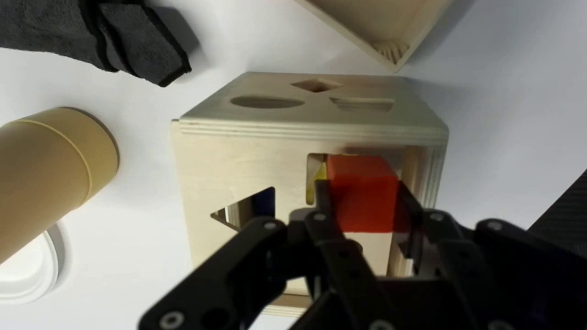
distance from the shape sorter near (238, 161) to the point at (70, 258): 369 millimetres
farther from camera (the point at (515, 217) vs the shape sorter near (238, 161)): the point at (515, 217)
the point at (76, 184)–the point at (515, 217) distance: 422 millimetres
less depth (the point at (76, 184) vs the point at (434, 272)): the point at (434, 272)
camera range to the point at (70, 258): 435 millimetres
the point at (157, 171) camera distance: 362 millimetres
